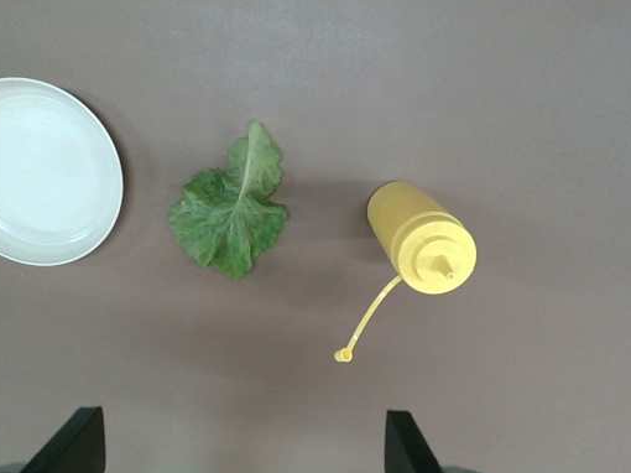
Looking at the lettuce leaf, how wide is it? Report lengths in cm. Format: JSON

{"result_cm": 14.6}

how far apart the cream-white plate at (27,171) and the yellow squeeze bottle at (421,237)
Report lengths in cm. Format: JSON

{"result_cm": 42.1}

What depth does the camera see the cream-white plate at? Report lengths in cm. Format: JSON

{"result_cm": 52.1}

